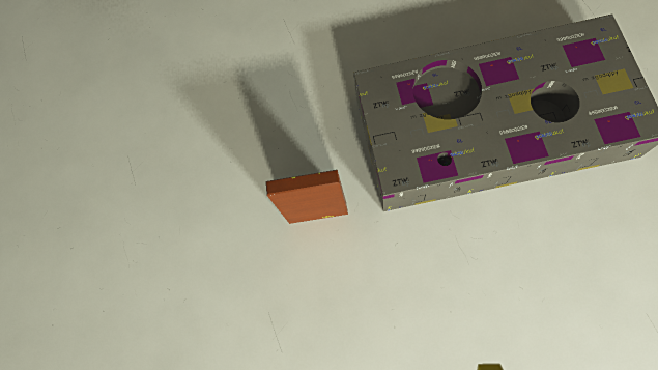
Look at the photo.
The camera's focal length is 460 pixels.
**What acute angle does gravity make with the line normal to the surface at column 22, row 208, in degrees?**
roughly 0°

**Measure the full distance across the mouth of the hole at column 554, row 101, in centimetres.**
roughly 3.1 centimetres

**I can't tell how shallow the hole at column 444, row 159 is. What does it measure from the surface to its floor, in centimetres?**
roughly 1.4 centimetres

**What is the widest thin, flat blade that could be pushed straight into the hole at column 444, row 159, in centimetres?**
roughly 0.9 centimetres

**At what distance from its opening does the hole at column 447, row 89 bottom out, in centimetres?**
roughly 1.0 centimetres

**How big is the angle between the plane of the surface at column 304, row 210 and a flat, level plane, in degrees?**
roughly 90°

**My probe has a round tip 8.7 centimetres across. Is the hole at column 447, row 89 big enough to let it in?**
no

